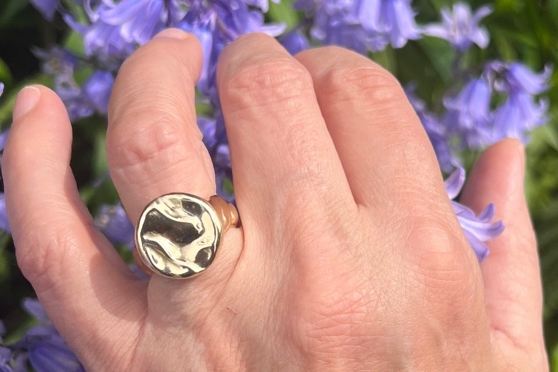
Estimate, in the real 3D scene, the distance from the gold ring at (x=181, y=233) to the drooping bell-shaped bloom at (x=471, y=219).
=> around 7.5 cm
Can you tell how far the drooping bell-shaped bloom at (x=471, y=219) is from the camera?
=> around 25.9 cm
Give an estimate of the distance between the point at (x=320, y=321) and the point at (x=179, y=344).
=> around 2.9 cm
Is the point at (x=179, y=344) more distant from the camera than 10 cm?
=> yes
Give me the range from the camera to the gold ring.
=> around 22.1 cm
